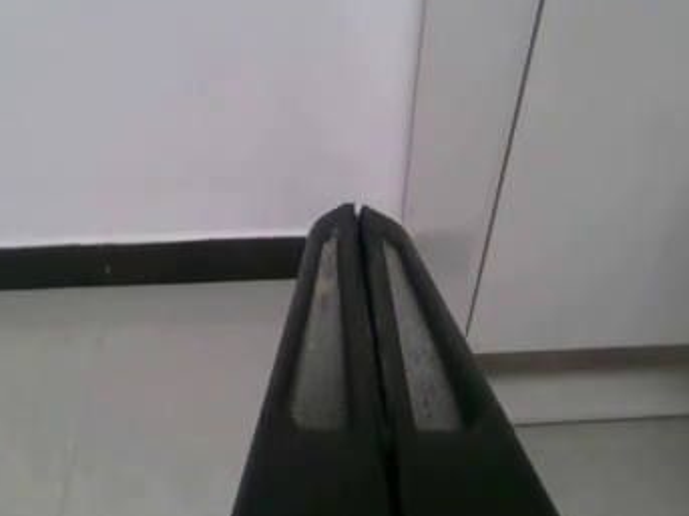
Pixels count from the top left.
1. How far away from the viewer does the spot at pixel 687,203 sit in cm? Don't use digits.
fifty centimetres
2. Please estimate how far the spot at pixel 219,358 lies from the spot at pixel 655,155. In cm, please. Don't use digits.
forty-seven centimetres
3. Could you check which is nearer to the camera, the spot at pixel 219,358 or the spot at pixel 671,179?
the spot at pixel 671,179
